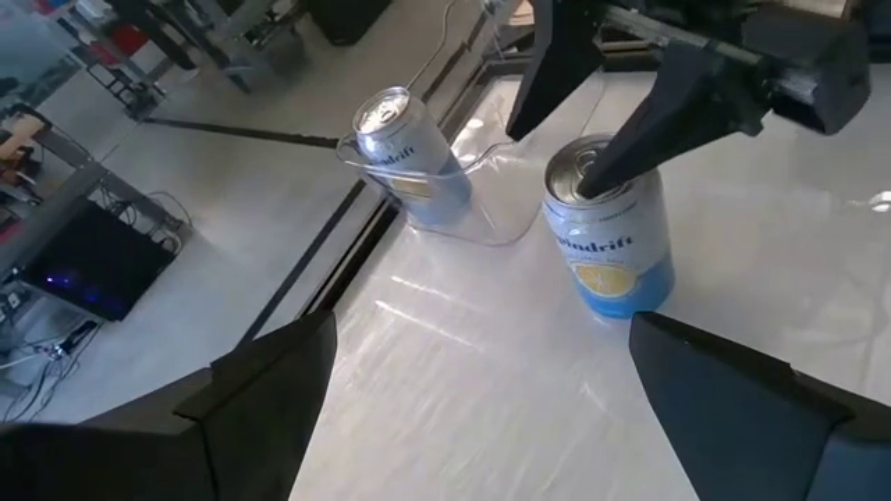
distance, fingertips to the can at column 607, row 227:
154 mm
